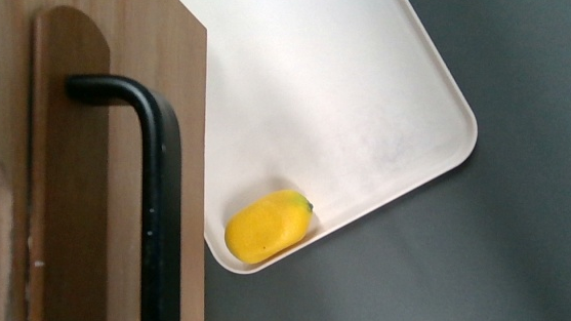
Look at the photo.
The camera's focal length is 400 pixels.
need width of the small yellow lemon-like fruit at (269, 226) Around 5 centimetres, I'd say.
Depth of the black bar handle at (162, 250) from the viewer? Around 11 centimetres.
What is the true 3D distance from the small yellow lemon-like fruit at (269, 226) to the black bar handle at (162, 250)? Roughly 22 centimetres in a straight line.
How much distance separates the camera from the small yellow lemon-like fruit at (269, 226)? Somewhere near 33 centimetres.
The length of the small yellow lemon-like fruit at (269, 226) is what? 8 centimetres, roughly.
